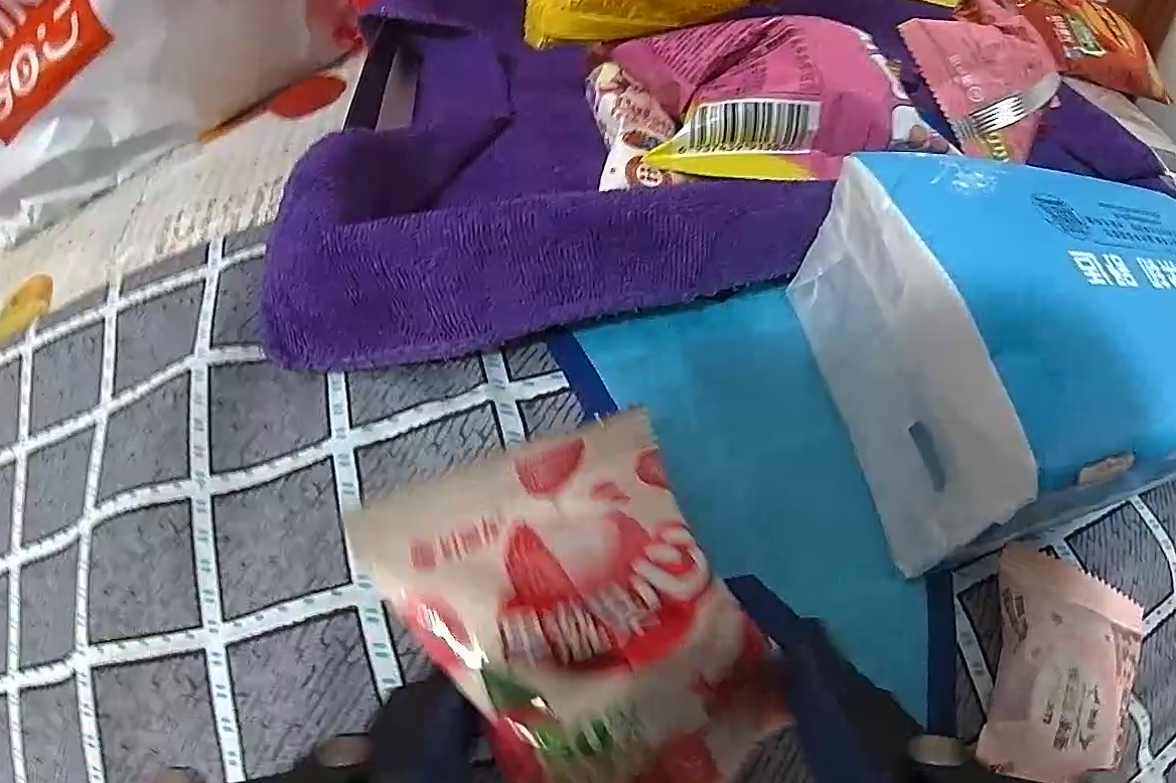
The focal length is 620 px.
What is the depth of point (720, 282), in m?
0.153
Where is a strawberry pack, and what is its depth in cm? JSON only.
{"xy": [551, 575], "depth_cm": 9.2}
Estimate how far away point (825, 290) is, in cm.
14.7
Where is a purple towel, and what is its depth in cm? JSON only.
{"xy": [467, 229], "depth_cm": 12.6}
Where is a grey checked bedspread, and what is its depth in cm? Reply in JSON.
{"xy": [204, 589], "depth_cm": 12.0}
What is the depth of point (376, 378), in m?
0.147
